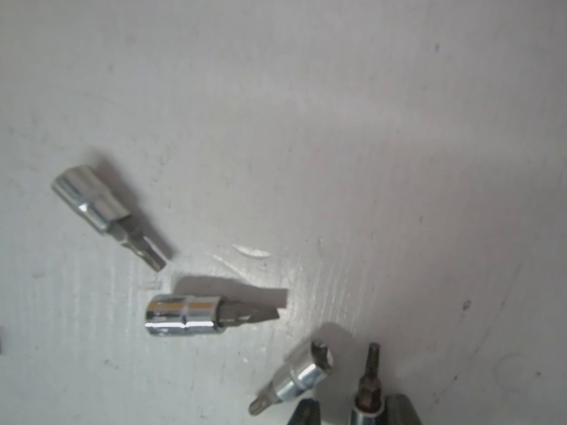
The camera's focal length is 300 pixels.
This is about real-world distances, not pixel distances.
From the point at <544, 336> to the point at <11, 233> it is 162mm.
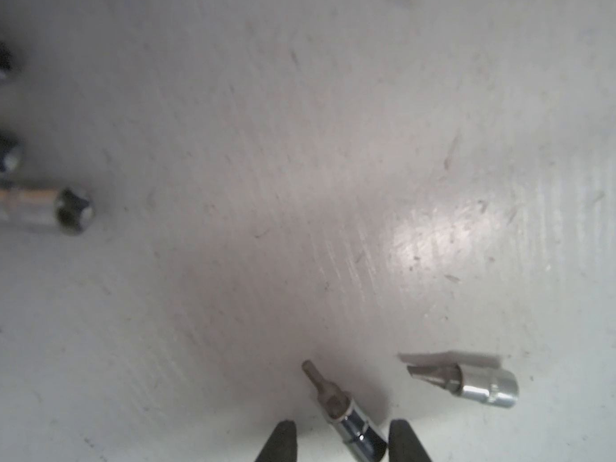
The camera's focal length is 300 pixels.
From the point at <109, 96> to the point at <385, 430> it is 113mm.
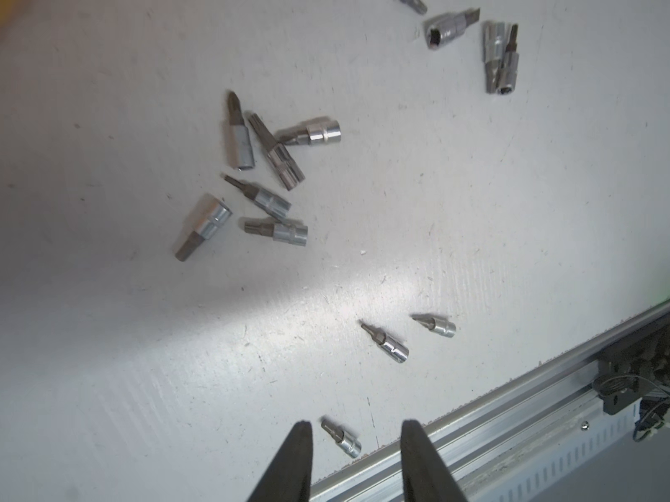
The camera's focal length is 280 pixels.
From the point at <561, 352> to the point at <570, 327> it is 24mm.
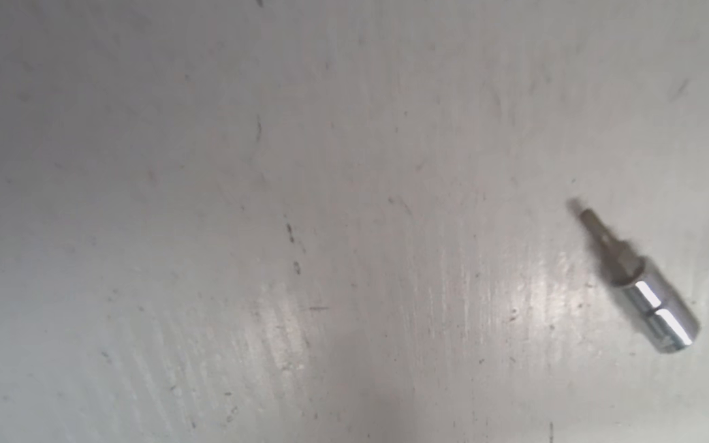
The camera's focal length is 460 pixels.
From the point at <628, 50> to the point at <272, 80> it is 72mm.
